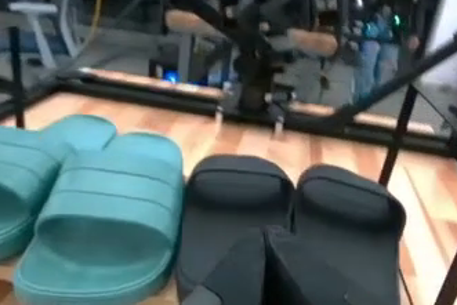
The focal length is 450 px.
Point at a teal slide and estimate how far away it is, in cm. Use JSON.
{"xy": [94, 267], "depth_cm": 31.4}
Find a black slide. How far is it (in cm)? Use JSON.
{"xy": [238, 189], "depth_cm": 37.5}
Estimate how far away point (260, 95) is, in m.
0.787
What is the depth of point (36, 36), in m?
2.605
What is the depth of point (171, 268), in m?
0.331
